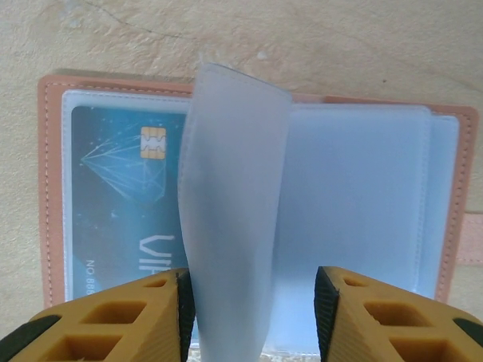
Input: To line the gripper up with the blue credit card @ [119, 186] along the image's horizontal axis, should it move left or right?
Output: left
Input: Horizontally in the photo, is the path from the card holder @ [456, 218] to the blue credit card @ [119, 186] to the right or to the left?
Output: left
